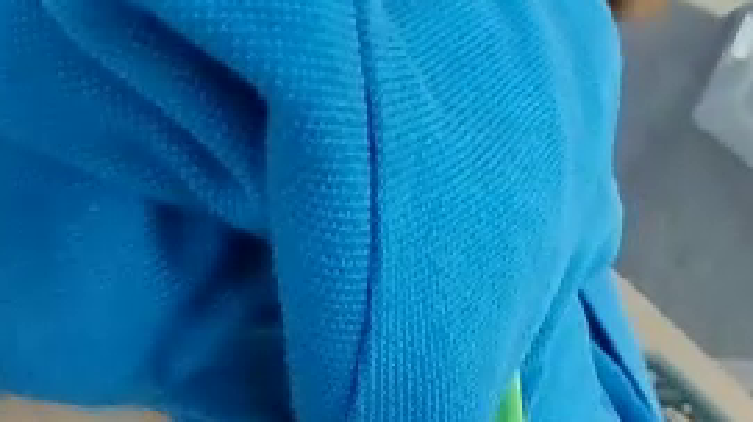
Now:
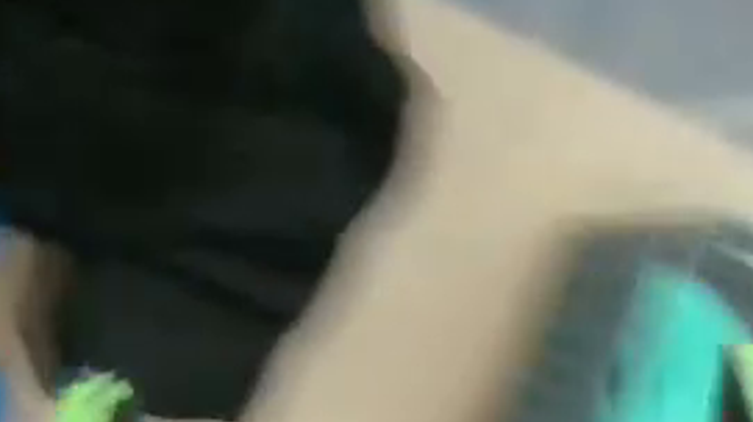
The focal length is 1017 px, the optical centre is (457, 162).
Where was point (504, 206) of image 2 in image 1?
hidden
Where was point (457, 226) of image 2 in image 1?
hidden
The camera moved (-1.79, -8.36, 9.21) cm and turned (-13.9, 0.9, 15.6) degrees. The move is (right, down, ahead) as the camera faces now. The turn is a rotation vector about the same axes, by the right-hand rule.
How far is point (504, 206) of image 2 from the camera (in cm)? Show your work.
Same point in image 1: hidden, so can't triangulate
Estimated depth ≈ 59.6 cm
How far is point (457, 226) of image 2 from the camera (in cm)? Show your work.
Same point in image 1: hidden, so can't triangulate
Estimated depth ≈ 58.3 cm
